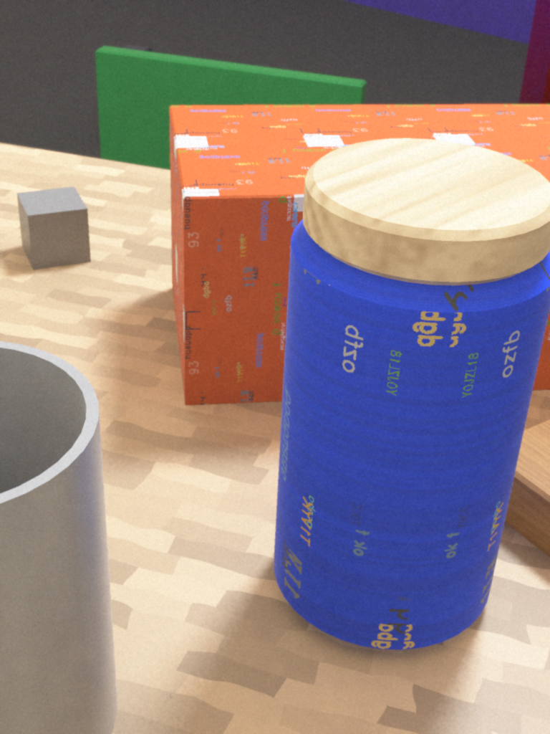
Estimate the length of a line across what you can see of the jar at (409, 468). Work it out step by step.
Actual size ≈ 15.5 cm
Opposite edges: (400, 649), (427, 139)
Size in the image = √((427 - 400)² + (649 - 139)²) = 511 px
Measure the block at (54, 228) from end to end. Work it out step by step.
Actual size ≈ 4.2 cm
Opposite edges: (50, 189), (59, 266)
Size in the image = √((59 - 50)² + (266 - 189)²) = 78 px
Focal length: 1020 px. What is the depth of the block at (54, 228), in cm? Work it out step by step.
Distance = focal length · actual size / size in the image = 1020 · 4.2 / 78 = 54.9 cm
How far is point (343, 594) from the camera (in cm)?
30.8
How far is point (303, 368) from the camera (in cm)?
28.2
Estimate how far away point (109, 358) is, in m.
0.463
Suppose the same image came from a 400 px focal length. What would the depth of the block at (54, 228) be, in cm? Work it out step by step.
Distance = focal length · actual size / size in the image = 400 · 4.2 / 78 = 21.5 cm
